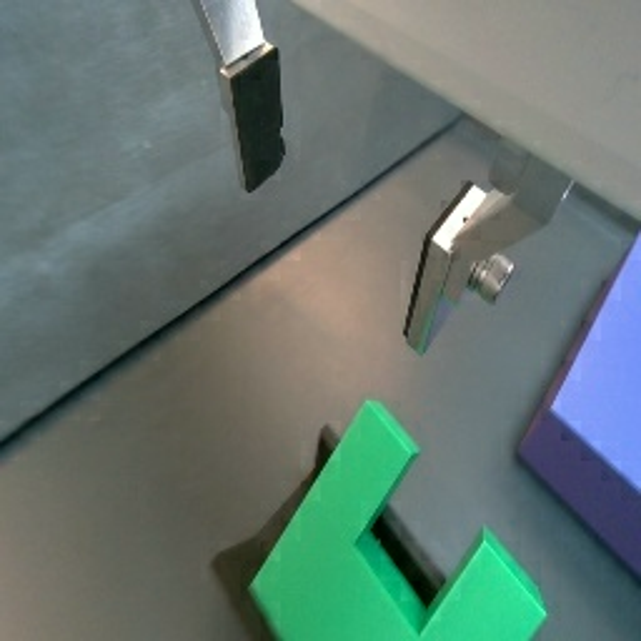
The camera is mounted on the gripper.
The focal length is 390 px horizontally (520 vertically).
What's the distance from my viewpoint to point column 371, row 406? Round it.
20 cm

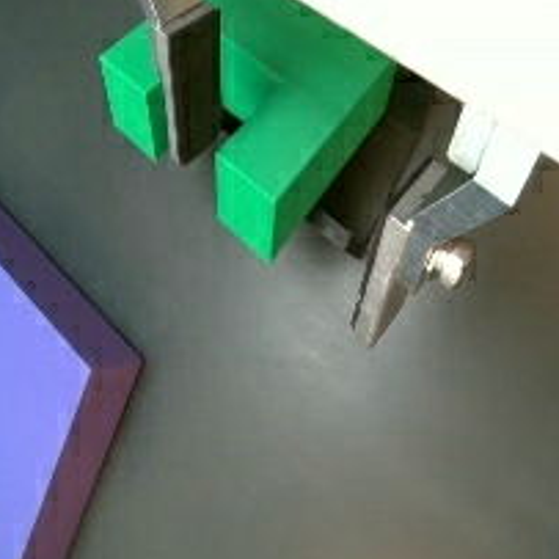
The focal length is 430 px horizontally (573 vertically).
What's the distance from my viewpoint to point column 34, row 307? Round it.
25 cm

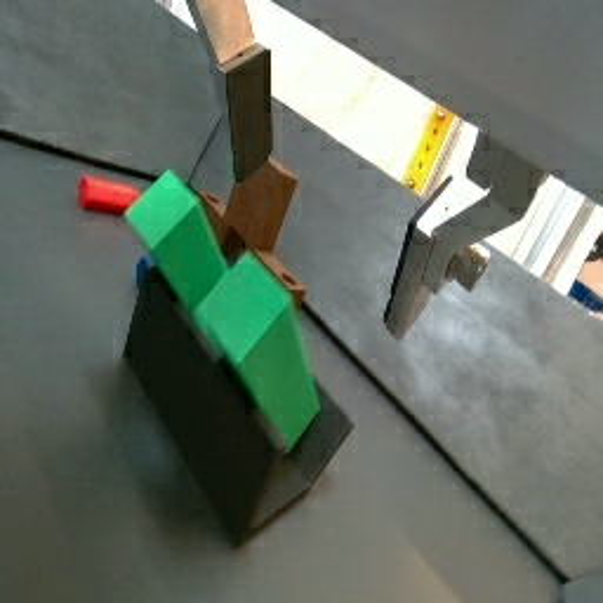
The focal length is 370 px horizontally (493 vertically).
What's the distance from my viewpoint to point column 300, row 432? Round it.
23 cm

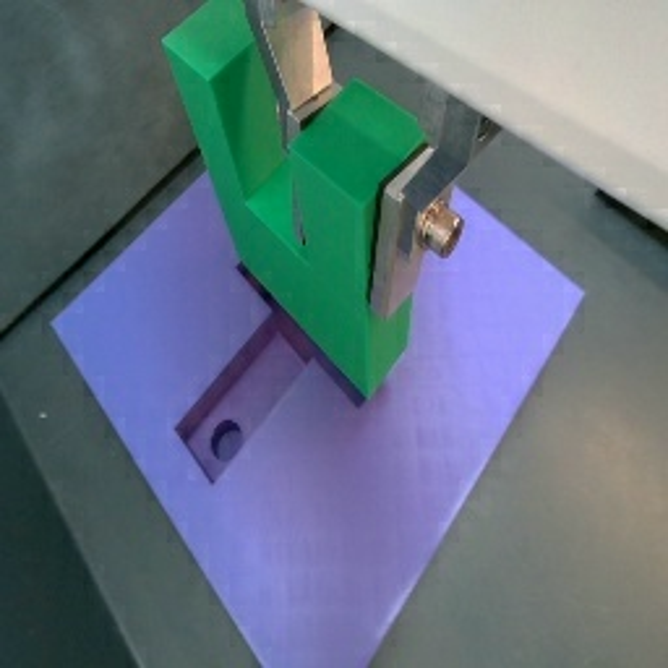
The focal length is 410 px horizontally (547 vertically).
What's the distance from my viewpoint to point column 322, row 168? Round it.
12 cm

